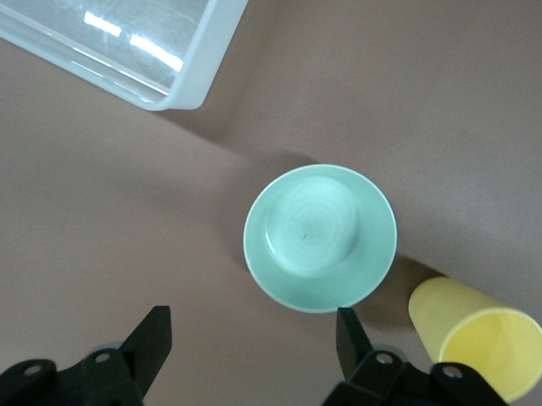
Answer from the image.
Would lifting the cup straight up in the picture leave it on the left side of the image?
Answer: no
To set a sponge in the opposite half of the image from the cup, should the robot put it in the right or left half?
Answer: left
